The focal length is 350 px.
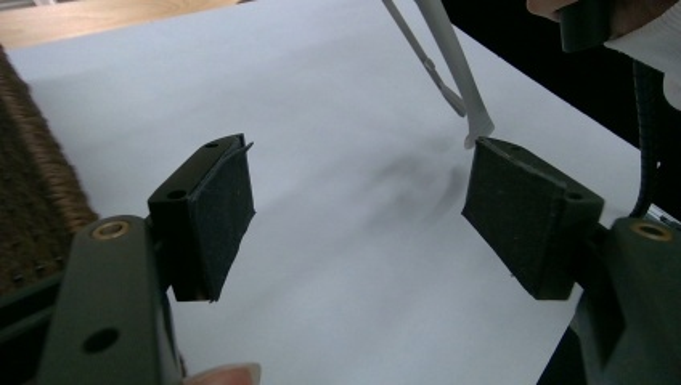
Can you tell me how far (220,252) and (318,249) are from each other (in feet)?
0.600

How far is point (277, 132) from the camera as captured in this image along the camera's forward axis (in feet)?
1.085

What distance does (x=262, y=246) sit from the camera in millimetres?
262

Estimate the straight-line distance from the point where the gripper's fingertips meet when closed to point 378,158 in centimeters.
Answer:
23.8

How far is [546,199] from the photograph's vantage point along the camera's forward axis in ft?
0.268

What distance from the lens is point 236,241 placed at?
0.102m

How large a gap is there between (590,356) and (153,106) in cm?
34.9

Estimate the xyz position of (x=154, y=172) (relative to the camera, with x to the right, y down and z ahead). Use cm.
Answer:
(-14.8, -1.6, 27.7)

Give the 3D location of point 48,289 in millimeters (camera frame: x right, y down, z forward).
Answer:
(-56, 19, 66)

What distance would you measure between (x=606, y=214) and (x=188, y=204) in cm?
43.9

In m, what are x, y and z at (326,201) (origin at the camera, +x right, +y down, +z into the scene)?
(-0.012, 0.007, 0.298)

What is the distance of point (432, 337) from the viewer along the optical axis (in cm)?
25.1

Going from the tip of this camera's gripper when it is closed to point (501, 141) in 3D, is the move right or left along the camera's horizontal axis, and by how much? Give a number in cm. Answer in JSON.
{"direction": "right", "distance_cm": 4.4}

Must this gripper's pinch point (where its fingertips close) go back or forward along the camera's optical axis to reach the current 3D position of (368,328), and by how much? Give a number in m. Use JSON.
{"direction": "forward", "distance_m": 0.136}

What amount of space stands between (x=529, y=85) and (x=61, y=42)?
0.563m

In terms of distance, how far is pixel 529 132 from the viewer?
42.7 cm

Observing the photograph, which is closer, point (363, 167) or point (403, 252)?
point (403, 252)

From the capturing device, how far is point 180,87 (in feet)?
1.106

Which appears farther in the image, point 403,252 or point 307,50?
point 307,50

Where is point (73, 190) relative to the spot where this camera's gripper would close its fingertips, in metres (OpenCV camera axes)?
(-0.107, 0.004, 0.025)

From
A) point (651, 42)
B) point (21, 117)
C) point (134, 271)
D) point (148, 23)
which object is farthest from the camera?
point (148, 23)

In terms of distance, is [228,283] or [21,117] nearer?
[21,117]

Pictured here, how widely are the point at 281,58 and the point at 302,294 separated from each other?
0.905 ft

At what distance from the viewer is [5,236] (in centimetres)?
22.2

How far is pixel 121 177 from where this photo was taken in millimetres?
268

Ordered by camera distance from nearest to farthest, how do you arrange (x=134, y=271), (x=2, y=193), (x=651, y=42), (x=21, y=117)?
(x=134, y=271) < (x=21, y=117) < (x=651, y=42) < (x=2, y=193)

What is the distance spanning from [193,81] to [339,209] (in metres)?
0.200
